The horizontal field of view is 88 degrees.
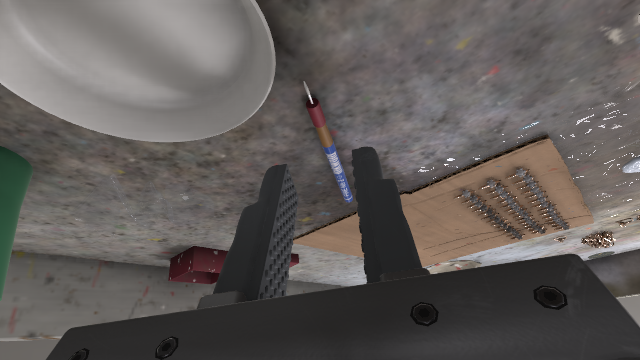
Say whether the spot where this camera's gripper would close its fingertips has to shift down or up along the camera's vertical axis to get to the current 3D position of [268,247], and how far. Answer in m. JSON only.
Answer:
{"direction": "down", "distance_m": 0.024}

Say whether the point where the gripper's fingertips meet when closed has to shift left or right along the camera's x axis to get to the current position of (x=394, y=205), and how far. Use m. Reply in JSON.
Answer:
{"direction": "right", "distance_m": 0.022}

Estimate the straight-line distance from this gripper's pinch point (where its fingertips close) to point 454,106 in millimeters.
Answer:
83

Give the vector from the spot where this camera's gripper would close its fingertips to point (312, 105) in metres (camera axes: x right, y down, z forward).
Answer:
(-0.005, -0.033, 0.004)

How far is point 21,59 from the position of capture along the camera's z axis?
0.111 metres

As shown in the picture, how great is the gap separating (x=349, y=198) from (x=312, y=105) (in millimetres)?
110

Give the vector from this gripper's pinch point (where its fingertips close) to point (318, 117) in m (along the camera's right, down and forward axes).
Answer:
(-0.003, -0.028, 0.010)

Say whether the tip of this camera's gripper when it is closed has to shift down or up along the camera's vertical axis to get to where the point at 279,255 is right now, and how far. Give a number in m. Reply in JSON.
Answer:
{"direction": "down", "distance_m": 0.028}

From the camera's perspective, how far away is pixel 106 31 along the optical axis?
0.369 feet

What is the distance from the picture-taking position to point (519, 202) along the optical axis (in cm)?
30.8

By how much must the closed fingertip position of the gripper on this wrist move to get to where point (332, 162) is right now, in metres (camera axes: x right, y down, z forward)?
(0.006, -0.008, 0.049)

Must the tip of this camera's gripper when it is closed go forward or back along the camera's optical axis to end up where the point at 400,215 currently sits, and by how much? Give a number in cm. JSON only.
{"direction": "back", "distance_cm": 5.3}

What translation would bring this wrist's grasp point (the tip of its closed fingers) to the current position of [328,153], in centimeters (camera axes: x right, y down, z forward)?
(0.3, -1.3, 4.0)

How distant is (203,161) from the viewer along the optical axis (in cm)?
20.0

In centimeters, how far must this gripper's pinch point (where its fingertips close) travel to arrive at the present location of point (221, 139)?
6.6

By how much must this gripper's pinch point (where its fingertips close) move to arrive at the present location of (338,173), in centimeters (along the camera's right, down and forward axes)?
(1.0, -0.2, 6.2)

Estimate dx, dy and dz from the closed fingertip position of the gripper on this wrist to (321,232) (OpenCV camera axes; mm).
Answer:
(0, 54, 171)

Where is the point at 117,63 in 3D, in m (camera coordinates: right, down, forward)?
(-0.075, -0.043, 0.124)
